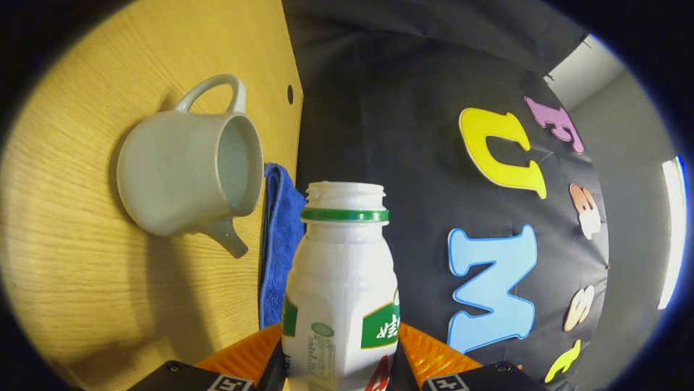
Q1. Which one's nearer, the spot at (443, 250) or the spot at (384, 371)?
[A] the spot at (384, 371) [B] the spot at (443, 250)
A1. A

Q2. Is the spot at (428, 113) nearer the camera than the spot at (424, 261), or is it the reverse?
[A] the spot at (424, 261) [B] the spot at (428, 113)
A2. A

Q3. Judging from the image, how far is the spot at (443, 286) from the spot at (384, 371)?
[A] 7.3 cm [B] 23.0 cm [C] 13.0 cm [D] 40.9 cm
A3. D

